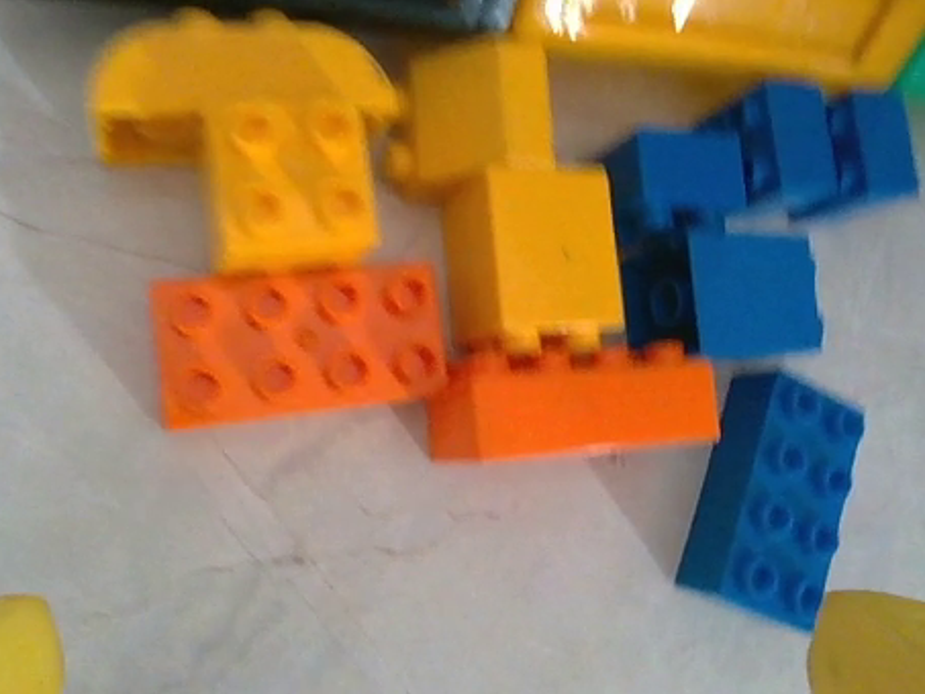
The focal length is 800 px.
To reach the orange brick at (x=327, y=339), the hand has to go left.
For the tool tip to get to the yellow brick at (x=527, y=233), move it 2.2 cm right, 1.2 cm up and 10.7 cm forward.
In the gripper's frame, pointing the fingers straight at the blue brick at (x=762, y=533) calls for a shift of 8.6 cm right and 6.4 cm down.
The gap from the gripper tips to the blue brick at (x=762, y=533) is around 14.2 cm.
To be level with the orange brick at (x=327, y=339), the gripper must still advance 9.0 cm.
